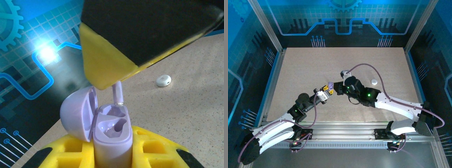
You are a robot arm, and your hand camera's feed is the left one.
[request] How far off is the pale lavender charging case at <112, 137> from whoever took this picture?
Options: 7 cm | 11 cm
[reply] 7 cm
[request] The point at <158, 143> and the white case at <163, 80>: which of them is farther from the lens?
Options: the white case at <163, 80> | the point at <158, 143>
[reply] the white case at <163, 80>
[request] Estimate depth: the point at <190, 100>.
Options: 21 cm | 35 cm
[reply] 35 cm
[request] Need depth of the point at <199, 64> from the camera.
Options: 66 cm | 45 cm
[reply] 45 cm
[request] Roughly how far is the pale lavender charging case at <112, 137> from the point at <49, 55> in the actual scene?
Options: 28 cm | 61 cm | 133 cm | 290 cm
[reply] 61 cm
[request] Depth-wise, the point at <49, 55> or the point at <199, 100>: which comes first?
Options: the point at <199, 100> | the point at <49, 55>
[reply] the point at <199, 100>
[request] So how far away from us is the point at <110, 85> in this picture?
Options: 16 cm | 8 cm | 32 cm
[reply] 8 cm
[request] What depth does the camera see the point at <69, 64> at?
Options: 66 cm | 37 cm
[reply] 66 cm
